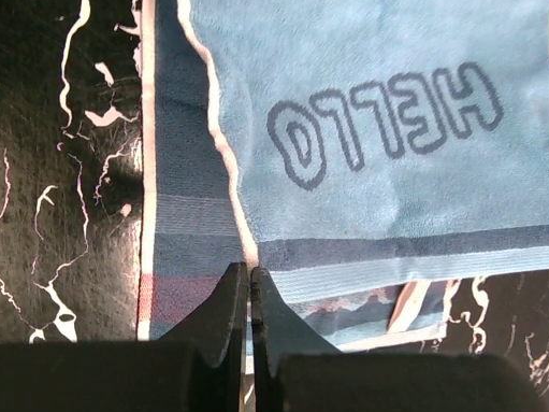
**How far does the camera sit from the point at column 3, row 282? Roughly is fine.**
about 20 cm

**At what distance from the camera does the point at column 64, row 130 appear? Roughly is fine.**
about 20 cm

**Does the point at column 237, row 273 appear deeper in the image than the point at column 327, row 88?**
no

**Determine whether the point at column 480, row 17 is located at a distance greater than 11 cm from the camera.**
yes

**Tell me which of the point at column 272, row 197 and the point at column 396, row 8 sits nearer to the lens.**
the point at column 272, row 197

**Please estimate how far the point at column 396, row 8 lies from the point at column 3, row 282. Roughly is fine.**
about 26 cm

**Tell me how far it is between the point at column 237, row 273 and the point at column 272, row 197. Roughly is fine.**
about 6 cm

